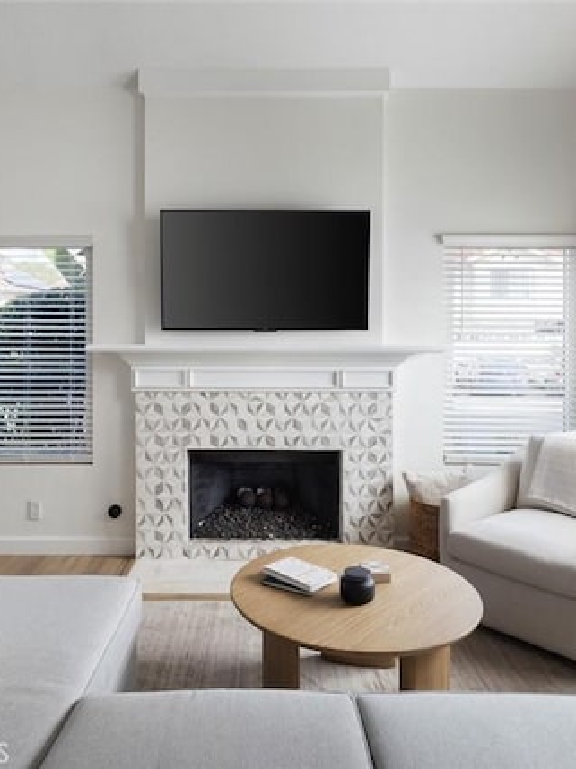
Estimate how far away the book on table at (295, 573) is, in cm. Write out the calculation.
Edges: (263, 565), (331, 585)
Actual span ≈ 24.0 cm
Span in pixels = √((331 - 263)² + (585 - 565)²) = 71 px
Focal length ≈ 550 px
Distance = focal length · actual span / span in pixels = 550 · 24.0 / 71 = 185.9 cm
